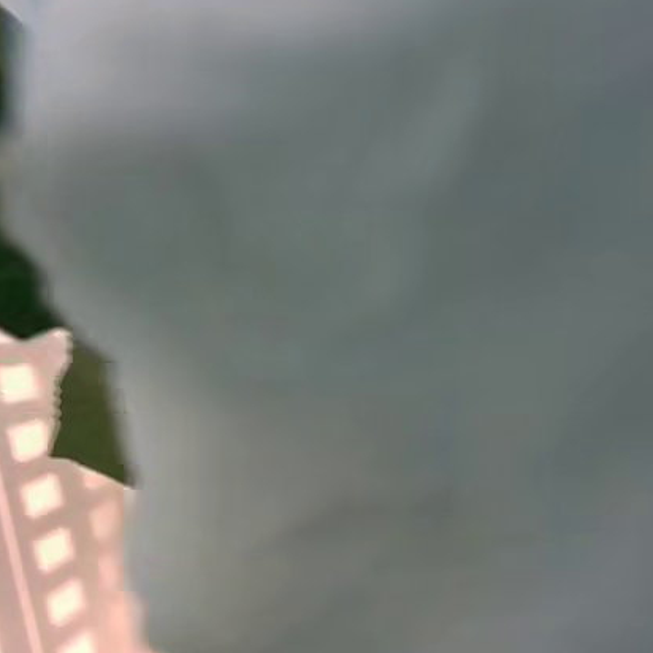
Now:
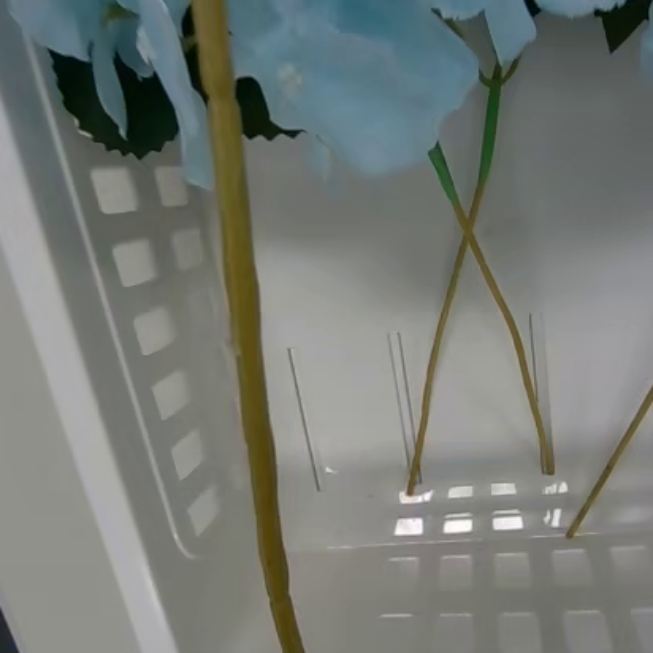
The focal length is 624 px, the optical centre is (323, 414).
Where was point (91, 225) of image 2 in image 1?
[16, 532]
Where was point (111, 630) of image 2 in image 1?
out of view
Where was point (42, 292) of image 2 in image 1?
out of view
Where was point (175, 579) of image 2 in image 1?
out of view
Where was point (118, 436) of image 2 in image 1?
out of view
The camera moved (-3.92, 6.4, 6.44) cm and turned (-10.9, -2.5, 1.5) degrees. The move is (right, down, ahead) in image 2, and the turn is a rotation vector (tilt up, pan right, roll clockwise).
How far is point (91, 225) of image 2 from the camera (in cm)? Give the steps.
Match in image 1: (16, 532)
Lens distortion: small
With the camera's turn undone = (16, 532) rotated by (10.9, 2.5, -1.5) degrees = (56, 418)
Parallax in y = 418 − 225 = 193 px
Pixels from centre = 418 − 414 = 4 px
Depth = (focal length × move down − pixels from centre × move ahead) ÷ parallax = (624 × 6.4 − 4 × 6.44) ÷ 193 = (3993.6 − 25.76) ÷ 193 = 3967.84 ÷ 193 = 20.6 cm
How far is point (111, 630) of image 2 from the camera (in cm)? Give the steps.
Match in image 1: out of view, so can't triangulate
Depth by eye ≈ 39.0 cm
